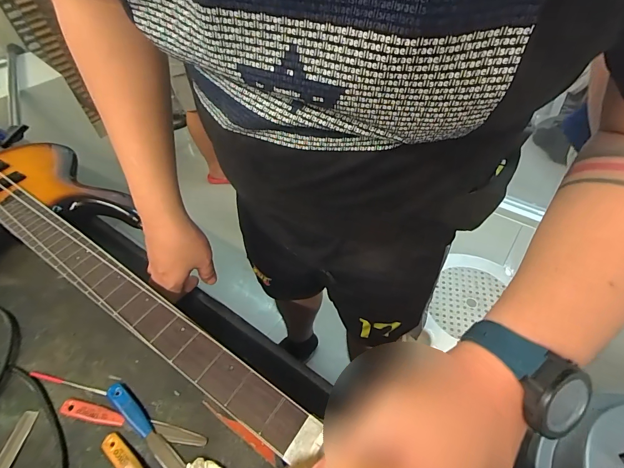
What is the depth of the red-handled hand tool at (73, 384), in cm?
43.4
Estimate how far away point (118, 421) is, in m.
0.395
